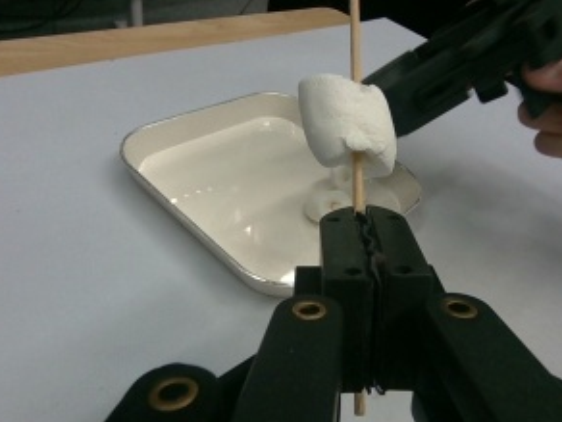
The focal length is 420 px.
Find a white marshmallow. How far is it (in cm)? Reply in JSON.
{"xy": [343, 106], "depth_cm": 12.6}
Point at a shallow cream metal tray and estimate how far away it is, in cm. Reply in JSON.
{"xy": [222, 160], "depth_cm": 28.2}
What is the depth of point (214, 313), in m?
0.202
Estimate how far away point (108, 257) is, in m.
0.210
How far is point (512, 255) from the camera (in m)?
0.284
